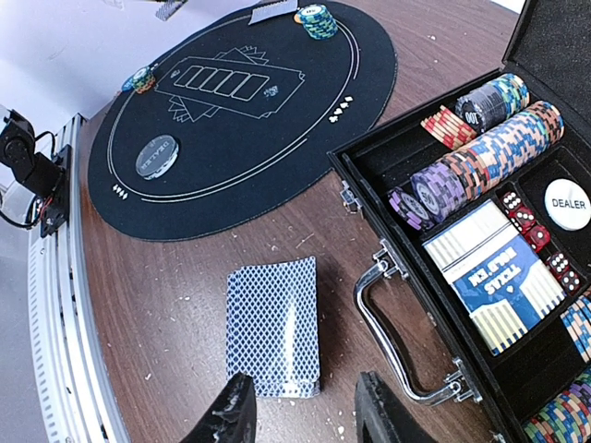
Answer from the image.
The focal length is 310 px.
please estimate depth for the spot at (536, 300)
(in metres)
0.156 metres

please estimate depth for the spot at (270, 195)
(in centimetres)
28.4 centimetres

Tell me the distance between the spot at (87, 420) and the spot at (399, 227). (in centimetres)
35.3 centimetres

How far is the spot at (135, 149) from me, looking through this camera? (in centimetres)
38.7 centimetres

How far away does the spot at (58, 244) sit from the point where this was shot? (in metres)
0.359 metres

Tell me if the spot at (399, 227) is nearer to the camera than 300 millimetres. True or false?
true

